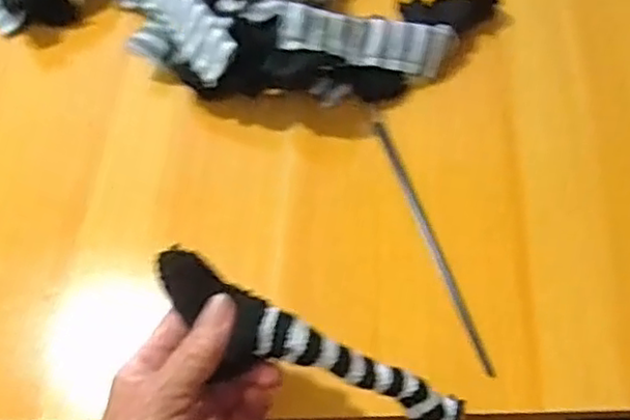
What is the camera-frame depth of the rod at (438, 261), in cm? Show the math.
Edges: (374, 116), (493, 377)
True span across the line of sight ≈ 18.4 cm
Span in pixels = sqrt((493 - 374)^2 + (377 - 116)^2) = 287 px
Focal length ≈ 700 px
Depth = focal length * true span / span in pixels = 700 * 18.4 / 287 = 44.9 cm
